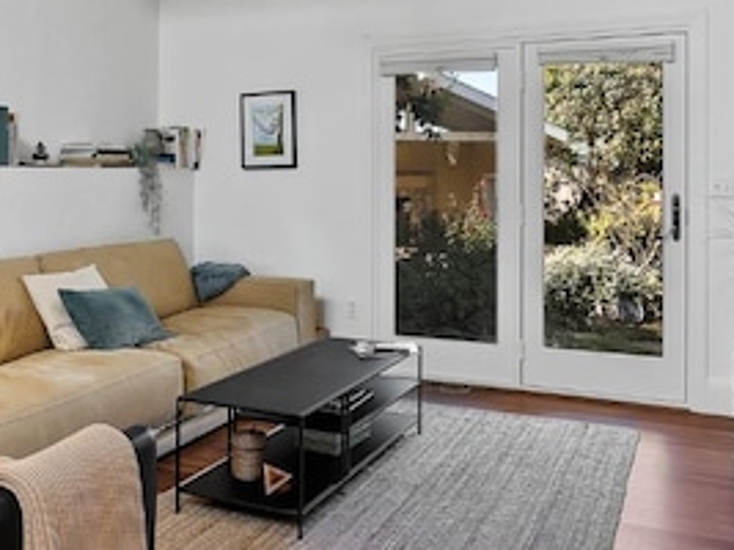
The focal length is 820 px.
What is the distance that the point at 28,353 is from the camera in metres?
3.74

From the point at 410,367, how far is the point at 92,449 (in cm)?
327

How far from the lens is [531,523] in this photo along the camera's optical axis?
9.77 ft

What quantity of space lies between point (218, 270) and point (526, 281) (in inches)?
73.4

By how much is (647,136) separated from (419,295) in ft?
5.27

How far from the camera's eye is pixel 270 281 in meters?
4.95

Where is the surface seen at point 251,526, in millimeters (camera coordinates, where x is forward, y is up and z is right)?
(2894, -850, -405)

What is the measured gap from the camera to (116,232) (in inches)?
190

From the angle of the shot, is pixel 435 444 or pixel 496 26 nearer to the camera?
pixel 435 444

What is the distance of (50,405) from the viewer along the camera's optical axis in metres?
2.91

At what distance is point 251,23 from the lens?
5.21 meters

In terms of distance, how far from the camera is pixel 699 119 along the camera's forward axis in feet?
14.0

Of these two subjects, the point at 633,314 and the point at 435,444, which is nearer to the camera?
the point at 435,444

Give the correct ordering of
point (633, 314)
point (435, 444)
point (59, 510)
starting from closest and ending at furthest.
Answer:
point (59, 510) → point (435, 444) → point (633, 314)

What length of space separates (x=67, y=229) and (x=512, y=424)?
2.59 m

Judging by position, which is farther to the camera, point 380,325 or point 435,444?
point 380,325

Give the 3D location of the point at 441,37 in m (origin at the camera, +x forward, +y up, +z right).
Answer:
(4.74, 1.42, 0.43)

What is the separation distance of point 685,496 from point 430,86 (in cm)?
268

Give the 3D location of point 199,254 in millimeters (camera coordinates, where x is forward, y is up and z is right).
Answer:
(5626, 160, -1171)

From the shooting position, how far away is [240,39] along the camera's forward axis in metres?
5.25

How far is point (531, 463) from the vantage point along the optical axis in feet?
11.7

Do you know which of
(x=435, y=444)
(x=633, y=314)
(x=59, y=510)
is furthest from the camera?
(x=633, y=314)

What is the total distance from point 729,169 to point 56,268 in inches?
137
